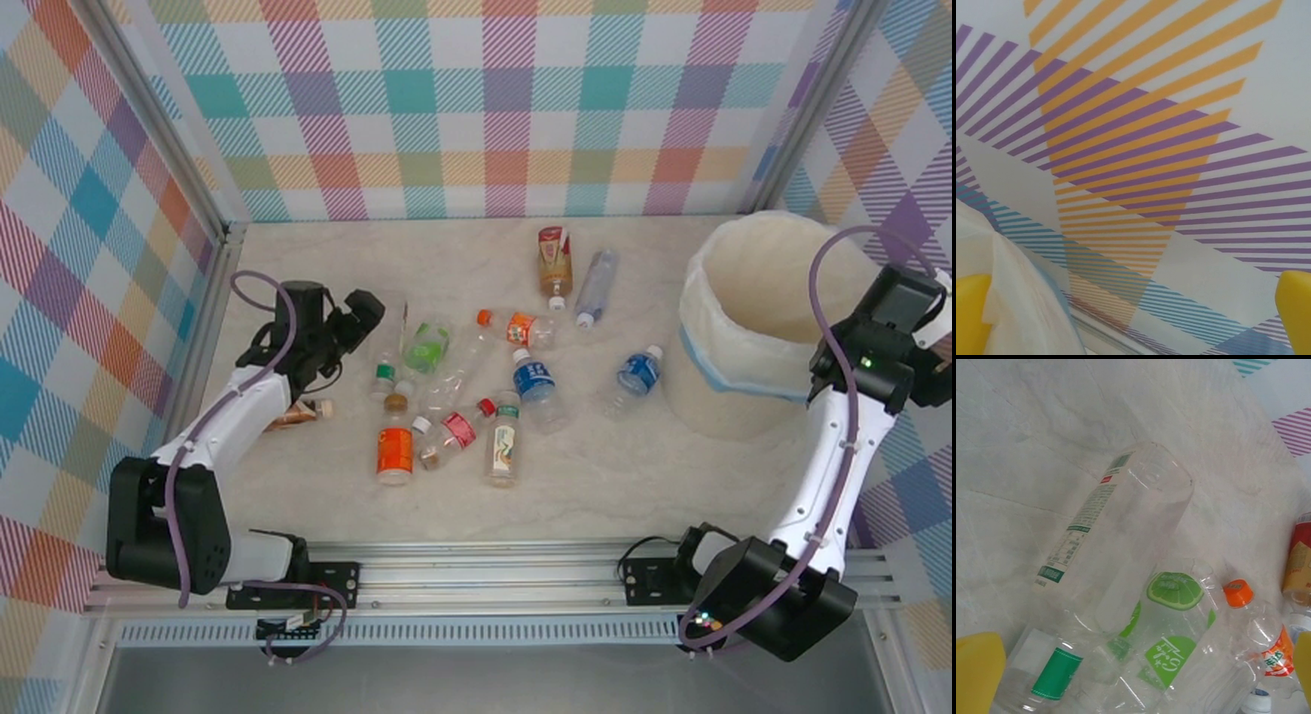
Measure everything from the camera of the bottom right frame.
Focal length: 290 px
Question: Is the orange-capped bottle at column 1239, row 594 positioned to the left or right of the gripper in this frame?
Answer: right

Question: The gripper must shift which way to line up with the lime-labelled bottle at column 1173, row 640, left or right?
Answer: right

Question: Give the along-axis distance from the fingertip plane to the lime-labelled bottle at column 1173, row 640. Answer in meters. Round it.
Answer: roughly 0.09 m

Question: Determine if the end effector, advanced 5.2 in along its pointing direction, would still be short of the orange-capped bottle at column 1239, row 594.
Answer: yep

